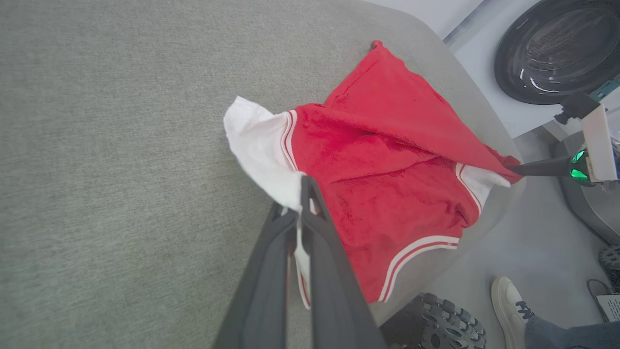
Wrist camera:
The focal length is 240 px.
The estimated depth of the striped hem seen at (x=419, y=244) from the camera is 0.26 m.
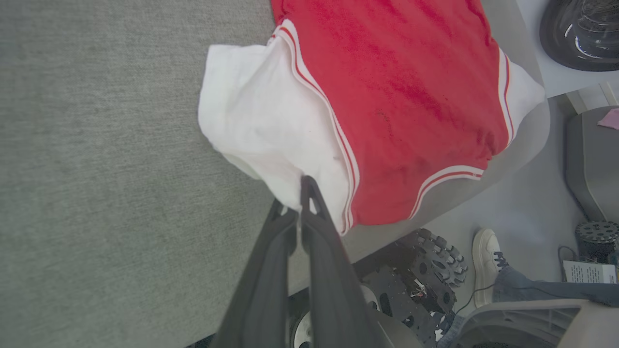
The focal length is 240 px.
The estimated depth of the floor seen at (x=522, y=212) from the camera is 1.17 m.
